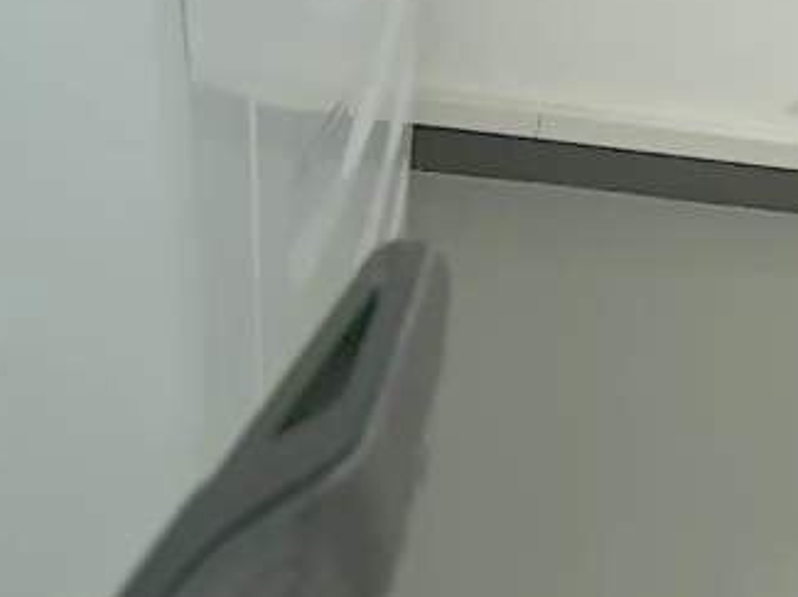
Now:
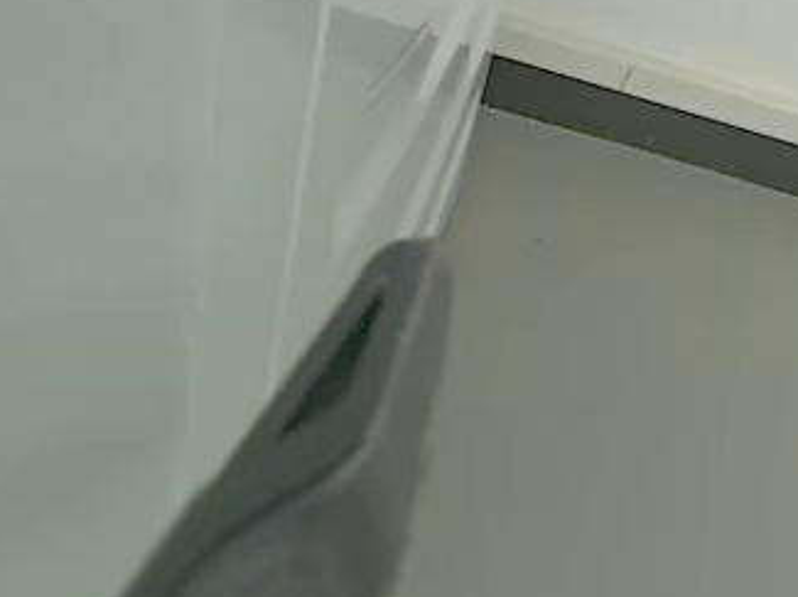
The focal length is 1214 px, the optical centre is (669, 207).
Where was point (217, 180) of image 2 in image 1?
[198, 235]
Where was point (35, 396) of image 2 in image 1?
[95, 409]
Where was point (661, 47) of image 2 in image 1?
[564, 94]
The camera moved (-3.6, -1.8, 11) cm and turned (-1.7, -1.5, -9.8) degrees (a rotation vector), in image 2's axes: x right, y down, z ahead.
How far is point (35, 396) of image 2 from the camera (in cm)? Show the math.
Same point in image 1: (95, 409)
Lens distortion: small
With the camera's turn undone = (95, 409) rotated by (1.7, 1.5, 9.8) degrees = (113, 274)
Disparity in y = 274 − 396 = -122 px
Pixels from centre = 274 − 207 = 67 px
Depth = (focal length × move down − pixels from centre × move ahead) ÷ disparity = (1214 × (-1.8) − 67 × 11) ÷ (-122) = (-2185.2 − 737) ÷ (-122) = -2922.2 ÷ (-122) = 24.0 cm
